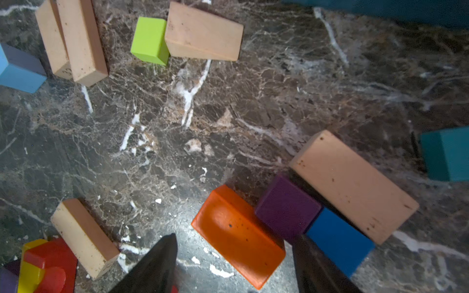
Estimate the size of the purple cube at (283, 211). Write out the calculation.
Real size ~ 3.0 cm
Opposite edges: (271, 228), (301, 190)
Size in pixels = sqrt((301 - 271)**2 + (228 - 190)**2) = 48 px
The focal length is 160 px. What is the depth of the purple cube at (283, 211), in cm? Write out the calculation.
Distance from the camera = focal length * real size / size in pixels = 160 * 3.0 / 48 = 10.0 cm
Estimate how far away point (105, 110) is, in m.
0.17
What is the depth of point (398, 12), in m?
0.10
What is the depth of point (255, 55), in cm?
13.6
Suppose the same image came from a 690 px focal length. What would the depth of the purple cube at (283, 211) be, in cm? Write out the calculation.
Distance from the camera = focal length * real size / size in pixels = 690 * 3.0 / 48 = 43.1 cm
